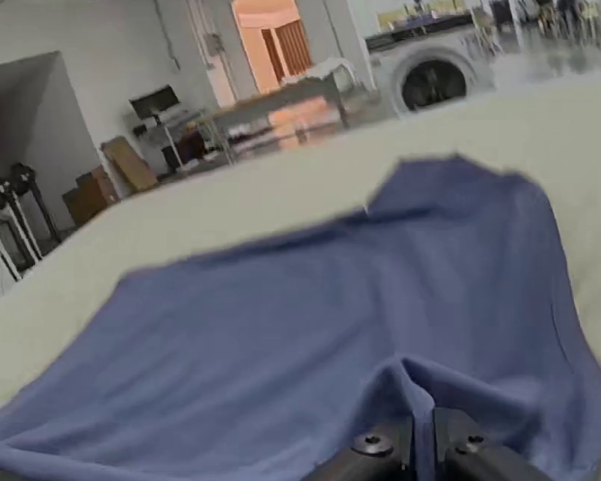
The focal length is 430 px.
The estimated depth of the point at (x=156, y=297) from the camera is 61.7 cm.
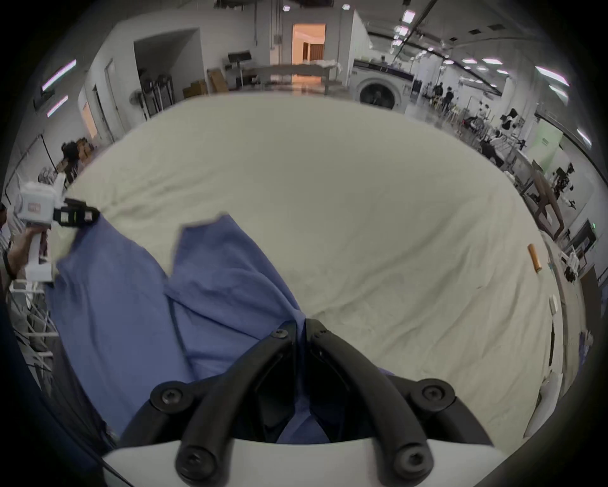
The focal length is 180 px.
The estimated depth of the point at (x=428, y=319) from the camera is 14.4 cm.
